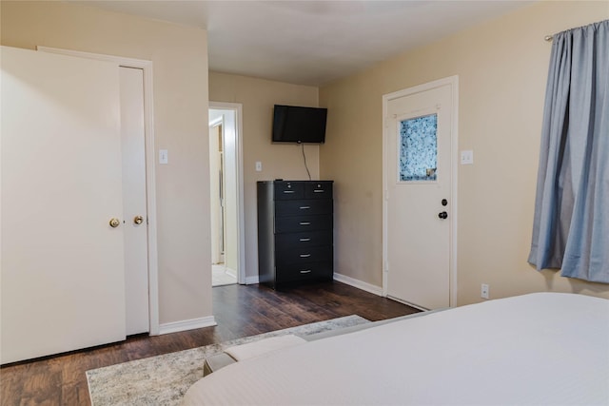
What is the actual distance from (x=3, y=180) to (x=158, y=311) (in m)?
1.33

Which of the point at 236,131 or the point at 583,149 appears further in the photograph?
the point at 236,131

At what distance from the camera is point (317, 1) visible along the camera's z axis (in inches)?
102

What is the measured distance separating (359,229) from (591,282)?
229cm

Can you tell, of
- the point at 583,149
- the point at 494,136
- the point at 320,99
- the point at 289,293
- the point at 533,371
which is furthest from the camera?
the point at 320,99

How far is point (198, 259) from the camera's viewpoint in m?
3.10

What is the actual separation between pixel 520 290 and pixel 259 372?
7.69 feet

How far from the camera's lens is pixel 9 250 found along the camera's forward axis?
2.39 meters

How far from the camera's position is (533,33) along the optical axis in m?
2.60

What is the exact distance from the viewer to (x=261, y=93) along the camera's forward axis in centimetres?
459

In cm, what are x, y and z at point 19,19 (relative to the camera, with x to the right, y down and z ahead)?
(-182, -117, 249)

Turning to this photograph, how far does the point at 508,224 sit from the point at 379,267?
4.95ft

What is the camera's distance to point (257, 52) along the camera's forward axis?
11.9 ft

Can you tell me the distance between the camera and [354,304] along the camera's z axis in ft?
12.1

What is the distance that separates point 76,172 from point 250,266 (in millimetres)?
2407

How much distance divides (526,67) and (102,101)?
288 cm

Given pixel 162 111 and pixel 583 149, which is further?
pixel 162 111

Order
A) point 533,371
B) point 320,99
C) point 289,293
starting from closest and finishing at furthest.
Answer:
point 533,371
point 289,293
point 320,99

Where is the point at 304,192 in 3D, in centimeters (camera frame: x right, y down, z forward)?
(1, -12, 436)

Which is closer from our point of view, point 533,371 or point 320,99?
point 533,371

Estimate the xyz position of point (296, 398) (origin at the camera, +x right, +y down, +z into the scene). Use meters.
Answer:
(-0.02, 0.45, 0.89)

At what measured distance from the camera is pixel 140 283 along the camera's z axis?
2.90 m

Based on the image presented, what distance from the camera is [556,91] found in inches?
94.9
